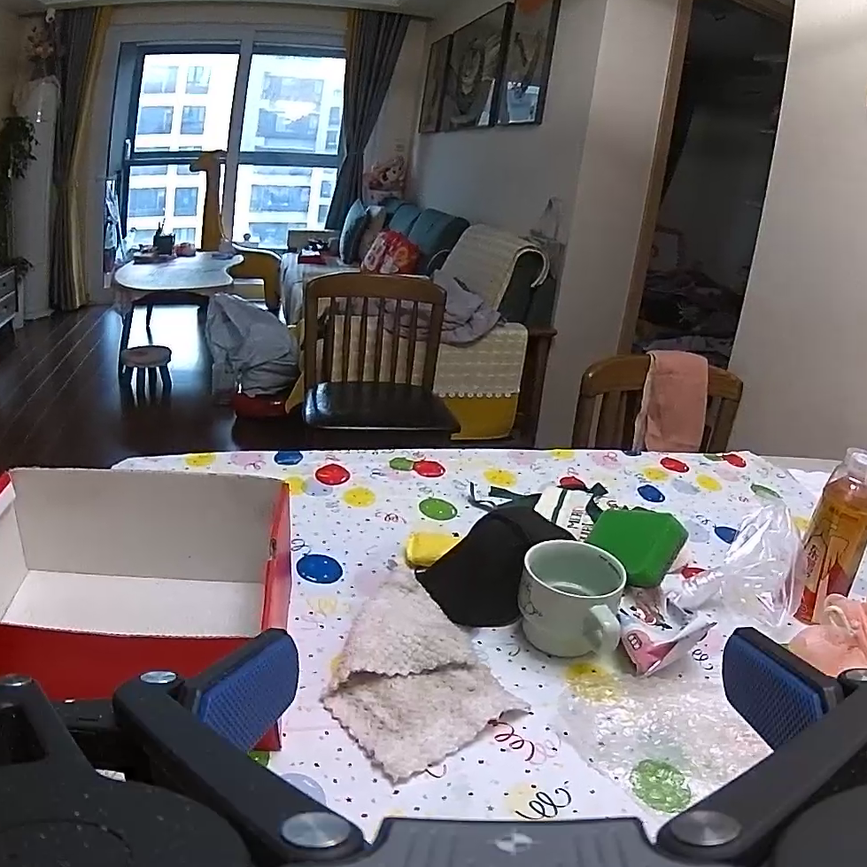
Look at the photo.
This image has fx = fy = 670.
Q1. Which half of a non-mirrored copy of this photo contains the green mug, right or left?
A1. Right.

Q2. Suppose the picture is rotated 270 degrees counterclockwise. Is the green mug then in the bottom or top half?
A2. Bottom.

